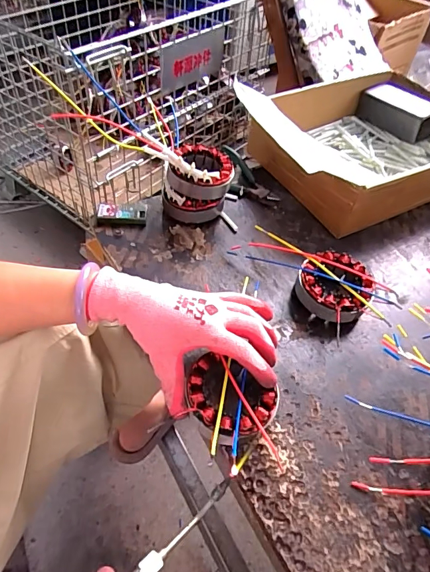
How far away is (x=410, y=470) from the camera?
1.270 ft

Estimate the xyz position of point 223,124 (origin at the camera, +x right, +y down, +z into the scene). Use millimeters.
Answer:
(29, -556, 1368)

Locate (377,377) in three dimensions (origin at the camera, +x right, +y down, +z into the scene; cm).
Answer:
(17.5, 9.8, 44.6)

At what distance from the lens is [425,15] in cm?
146.3

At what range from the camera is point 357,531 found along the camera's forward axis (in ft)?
1.150

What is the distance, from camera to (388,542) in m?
0.349

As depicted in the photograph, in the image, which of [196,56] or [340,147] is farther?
[196,56]

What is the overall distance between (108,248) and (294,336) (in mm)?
260

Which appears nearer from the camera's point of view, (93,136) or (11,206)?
(93,136)

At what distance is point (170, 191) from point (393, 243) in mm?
321

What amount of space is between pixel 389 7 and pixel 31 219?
5.290 feet

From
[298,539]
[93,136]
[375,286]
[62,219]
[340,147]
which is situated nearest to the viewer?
[298,539]

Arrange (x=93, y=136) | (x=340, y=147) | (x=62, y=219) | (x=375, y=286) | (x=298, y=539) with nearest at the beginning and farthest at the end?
(x=298, y=539), (x=375, y=286), (x=340, y=147), (x=93, y=136), (x=62, y=219)

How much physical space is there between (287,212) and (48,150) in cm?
93.5

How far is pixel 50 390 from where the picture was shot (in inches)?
17.52

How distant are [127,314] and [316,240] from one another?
31.8cm

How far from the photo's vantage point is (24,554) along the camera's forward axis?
764mm

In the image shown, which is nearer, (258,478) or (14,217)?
(258,478)

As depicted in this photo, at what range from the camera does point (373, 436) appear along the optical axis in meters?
0.405

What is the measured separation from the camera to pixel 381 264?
0.556 m

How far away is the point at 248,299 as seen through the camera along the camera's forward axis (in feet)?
1.358

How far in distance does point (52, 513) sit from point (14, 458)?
1.654ft

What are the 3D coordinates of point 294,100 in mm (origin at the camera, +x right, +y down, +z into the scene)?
(127, -301, 649)
